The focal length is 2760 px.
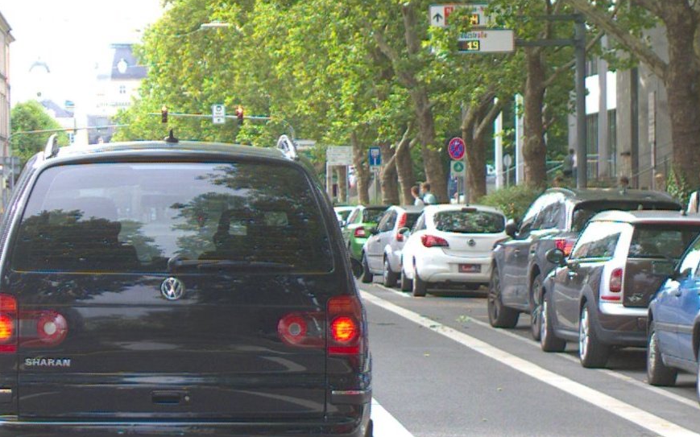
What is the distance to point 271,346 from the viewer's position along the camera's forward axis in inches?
435

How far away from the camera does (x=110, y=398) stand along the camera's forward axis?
11.0 metres

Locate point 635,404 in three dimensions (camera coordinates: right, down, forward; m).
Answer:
(2.10, 1.36, 20.52)

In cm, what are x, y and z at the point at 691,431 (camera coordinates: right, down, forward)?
(223, 138, 1817)

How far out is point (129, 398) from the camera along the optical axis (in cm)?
1098

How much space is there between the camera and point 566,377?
76.6 feet

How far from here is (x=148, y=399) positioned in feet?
36.1

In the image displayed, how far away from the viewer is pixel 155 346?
11.0m

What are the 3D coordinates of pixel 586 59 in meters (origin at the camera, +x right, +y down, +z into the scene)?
(5.58, -3.73, 65.79)

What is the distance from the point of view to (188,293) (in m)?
11.0

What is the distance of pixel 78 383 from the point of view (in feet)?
35.9

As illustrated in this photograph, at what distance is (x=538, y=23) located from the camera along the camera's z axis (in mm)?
59712
